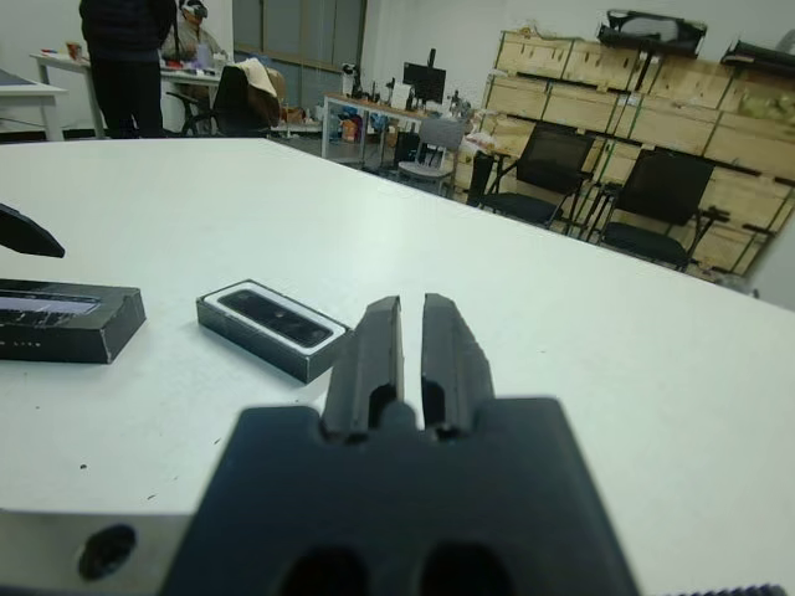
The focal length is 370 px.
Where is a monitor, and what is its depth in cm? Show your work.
Pixel: (426, 80)
Edge pixels: (404, 79), (444, 87)
Span in the image = √((444 - 404)² + (87 - 79)²) = 41 px
Actual span ≈ 43.6 cm
Distance = focal length · actual span / span in the image = 370 · 43.6 / 41 = 393.5 cm
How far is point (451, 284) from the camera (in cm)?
41.9
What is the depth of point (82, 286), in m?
0.244
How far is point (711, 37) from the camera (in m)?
2.095
